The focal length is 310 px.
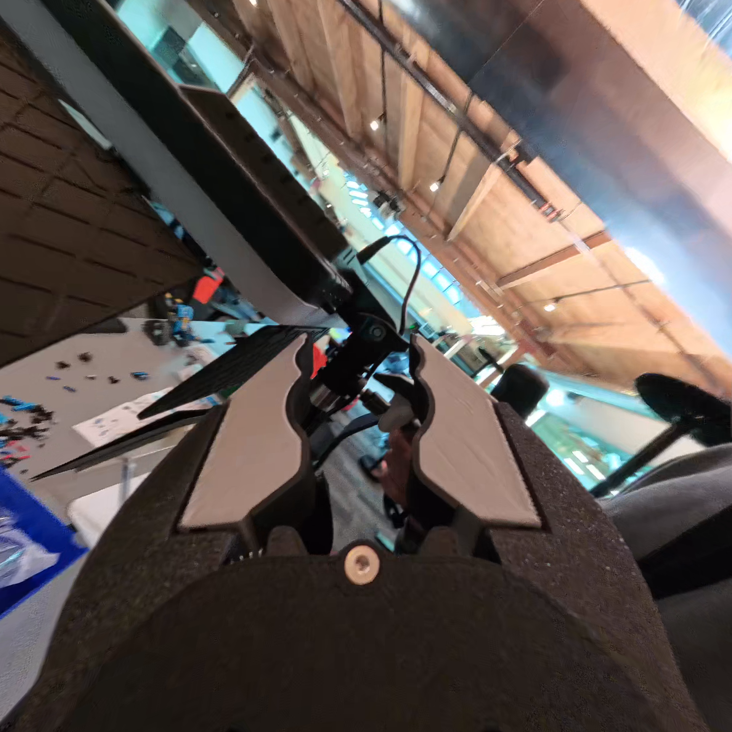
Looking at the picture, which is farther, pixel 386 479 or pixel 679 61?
pixel 679 61

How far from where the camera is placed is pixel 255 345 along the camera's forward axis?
0.190m

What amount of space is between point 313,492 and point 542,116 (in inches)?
73.29

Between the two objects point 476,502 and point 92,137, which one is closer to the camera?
point 476,502

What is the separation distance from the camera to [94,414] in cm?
77.6

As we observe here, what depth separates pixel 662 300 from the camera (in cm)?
306.8

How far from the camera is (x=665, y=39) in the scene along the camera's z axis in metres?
1.081

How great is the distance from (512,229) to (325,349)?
141.71 inches

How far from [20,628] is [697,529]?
82.1cm

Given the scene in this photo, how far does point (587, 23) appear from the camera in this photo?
4.142 feet

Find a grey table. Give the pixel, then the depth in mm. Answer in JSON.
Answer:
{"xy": [99, 356], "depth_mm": 927}

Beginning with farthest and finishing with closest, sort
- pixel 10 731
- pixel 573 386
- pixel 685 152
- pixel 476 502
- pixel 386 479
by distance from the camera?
1. pixel 573 386
2. pixel 685 152
3. pixel 10 731
4. pixel 386 479
5. pixel 476 502

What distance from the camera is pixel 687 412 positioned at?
1050mm

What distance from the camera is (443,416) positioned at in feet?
0.289

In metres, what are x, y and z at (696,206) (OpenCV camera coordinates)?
(1.390, -0.671, 1.293)

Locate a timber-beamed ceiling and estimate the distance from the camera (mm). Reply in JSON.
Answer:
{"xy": [495, 138], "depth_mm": 2887}

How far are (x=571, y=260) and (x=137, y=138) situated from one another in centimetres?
405.4

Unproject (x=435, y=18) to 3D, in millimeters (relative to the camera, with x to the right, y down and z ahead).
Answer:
(314, -1575, 1393)

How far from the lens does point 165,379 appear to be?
107.1 centimetres
